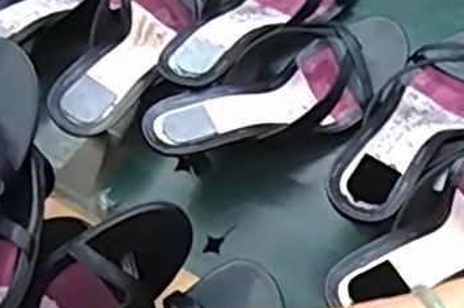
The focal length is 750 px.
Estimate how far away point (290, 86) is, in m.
0.569
